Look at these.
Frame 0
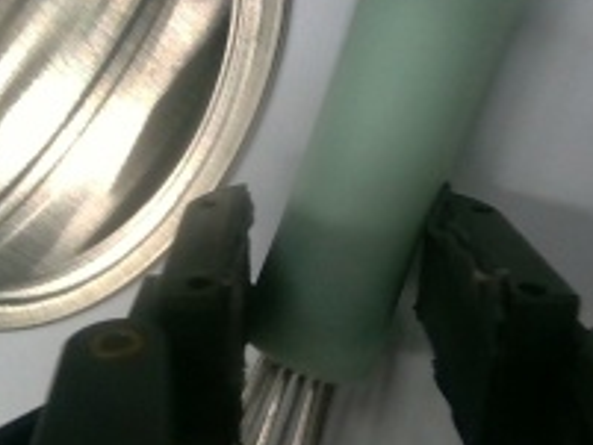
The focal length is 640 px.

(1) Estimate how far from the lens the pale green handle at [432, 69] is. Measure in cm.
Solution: 8.8 cm
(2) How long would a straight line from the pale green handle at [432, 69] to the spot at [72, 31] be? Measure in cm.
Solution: 8.1 cm
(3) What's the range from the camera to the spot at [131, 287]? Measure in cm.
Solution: 12.9 cm
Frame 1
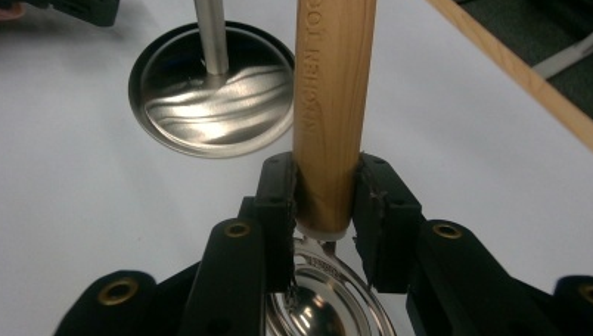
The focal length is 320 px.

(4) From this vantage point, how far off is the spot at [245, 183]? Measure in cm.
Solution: 24.1 cm
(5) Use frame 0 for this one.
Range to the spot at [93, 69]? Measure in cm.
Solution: 13.0 cm
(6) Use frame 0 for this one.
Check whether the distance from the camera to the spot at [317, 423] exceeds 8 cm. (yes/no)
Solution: yes
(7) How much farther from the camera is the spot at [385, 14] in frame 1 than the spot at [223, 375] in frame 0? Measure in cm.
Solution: 26.8 cm
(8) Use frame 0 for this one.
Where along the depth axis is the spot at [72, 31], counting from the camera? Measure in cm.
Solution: 13.2 cm
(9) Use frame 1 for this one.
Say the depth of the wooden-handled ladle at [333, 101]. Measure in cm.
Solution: 8.9 cm
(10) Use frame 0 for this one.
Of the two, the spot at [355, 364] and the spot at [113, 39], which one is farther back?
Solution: the spot at [113, 39]
